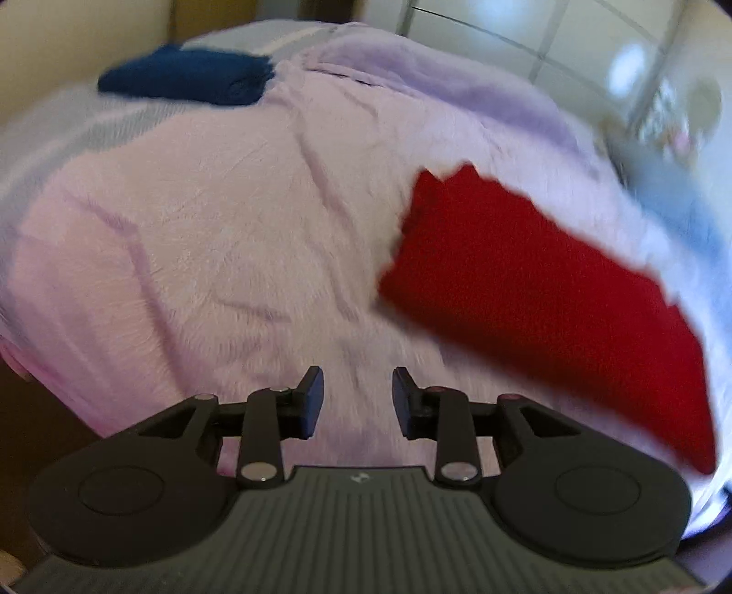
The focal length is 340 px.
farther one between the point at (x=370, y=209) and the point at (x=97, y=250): point at (x=370, y=209)
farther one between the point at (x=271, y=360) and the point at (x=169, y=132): point at (x=169, y=132)
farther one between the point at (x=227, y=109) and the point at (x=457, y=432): point at (x=227, y=109)
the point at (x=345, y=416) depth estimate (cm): 19
